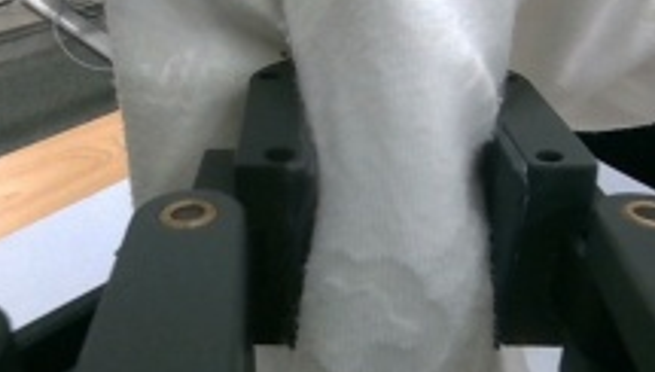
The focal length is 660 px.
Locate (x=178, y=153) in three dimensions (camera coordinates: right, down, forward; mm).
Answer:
(-24, -5, 105)

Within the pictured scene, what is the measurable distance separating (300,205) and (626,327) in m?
0.040

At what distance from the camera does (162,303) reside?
2.52 inches

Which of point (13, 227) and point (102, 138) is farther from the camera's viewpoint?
point (102, 138)

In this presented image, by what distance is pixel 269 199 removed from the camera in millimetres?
83

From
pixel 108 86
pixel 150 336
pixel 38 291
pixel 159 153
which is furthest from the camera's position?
pixel 108 86

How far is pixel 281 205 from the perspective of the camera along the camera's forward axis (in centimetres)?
8.3

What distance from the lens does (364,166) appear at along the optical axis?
0.087m

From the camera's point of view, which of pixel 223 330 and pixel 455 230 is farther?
pixel 455 230

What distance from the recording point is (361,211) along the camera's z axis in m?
0.087

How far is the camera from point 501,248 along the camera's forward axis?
8.8 centimetres

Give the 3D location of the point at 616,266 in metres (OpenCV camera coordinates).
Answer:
(0.032, 0.009, 0.073)

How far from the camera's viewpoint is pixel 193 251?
0.235ft

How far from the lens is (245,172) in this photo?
8.2 centimetres

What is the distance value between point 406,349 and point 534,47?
0.063 m

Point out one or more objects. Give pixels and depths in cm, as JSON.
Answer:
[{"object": "cloth", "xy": [409, 44], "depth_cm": 8.5}]

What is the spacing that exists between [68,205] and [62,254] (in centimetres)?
7.4

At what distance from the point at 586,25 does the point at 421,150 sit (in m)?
0.051
